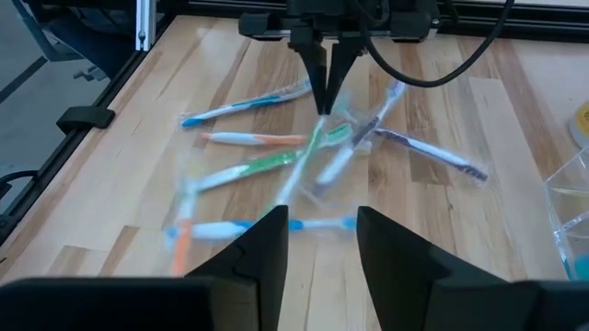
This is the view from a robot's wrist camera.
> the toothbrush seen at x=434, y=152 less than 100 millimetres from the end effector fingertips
No.
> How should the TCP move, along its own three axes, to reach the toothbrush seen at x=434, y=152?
Right: 139 millimetres, down: 42 millimetres, forward: 206 millimetres.
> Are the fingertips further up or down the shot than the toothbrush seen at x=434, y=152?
Down.
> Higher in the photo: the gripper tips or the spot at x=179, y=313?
The gripper tips.
